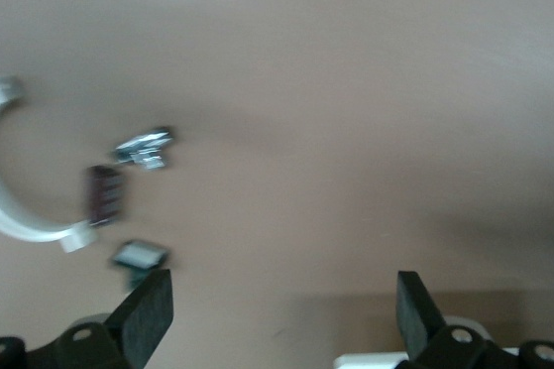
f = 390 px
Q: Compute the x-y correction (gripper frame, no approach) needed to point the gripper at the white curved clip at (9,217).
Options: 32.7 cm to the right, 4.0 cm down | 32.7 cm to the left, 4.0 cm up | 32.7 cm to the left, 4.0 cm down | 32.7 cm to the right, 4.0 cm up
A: 32.7 cm to the left, 4.0 cm down
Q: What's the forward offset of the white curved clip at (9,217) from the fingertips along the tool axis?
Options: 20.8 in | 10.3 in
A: 10.3 in
